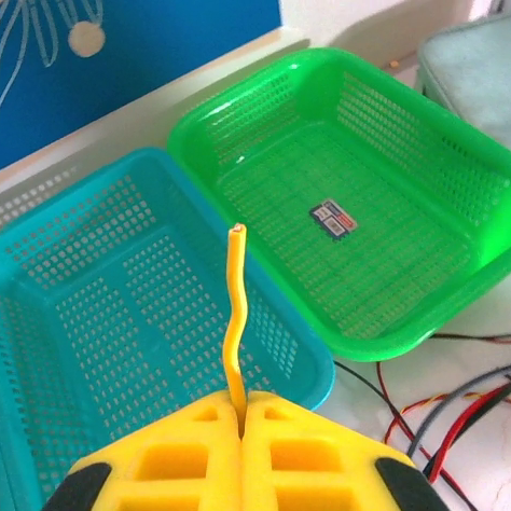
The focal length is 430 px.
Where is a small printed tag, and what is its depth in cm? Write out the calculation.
Position in the image: (330, 216)
Endpoints: (323, 229), (343, 209)
Apparent span = sqrt((343 - 323)**2 + (229 - 209)**2) = 28 px
Real span ~ 3.6 cm
Depth = focal length * real span / apparent span = 430 * 3.6 / 28 = 55.3 cm
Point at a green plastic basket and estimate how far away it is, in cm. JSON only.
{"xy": [385, 212], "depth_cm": 50.5}
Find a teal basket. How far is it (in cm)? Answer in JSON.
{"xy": [96, 297], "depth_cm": 52.3}
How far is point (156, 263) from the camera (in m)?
0.53
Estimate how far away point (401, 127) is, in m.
0.49
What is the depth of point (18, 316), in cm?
47.7
